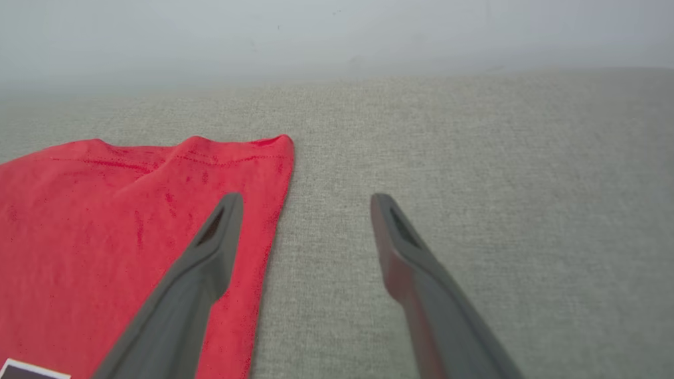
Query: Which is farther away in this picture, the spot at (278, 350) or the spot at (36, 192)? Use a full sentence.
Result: Of the pair the spot at (278, 350) and the spot at (36, 192), the one farther out is the spot at (36, 192).
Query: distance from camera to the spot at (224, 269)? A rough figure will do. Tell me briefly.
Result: The spot at (224, 269) sits 8 cm from the camera.
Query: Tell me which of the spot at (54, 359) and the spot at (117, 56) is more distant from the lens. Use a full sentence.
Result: Between the spot at (54, 359) and the spot at (117, 56), the greater distance from the camera belongs to the spot at (117, 56).
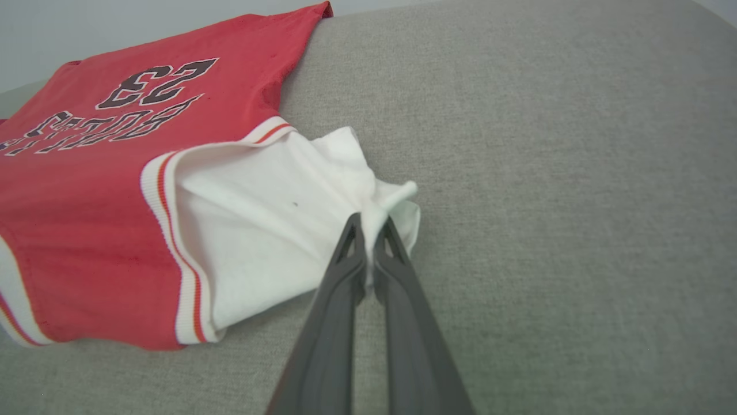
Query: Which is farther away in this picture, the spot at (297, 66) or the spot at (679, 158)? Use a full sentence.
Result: Of the pair the spot at (297, 66) and the spot at (679, 158), the one farther out is the spot at (297, 66).
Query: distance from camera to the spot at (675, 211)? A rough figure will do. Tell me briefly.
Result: The spot at (675, 211) sits 13 cm from the camera.
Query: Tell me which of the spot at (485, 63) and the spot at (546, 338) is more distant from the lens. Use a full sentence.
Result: Between the spot at (485, 63) and the spot at (546, 338), the greater distance from the camera belongs to the spot at (485, 63).
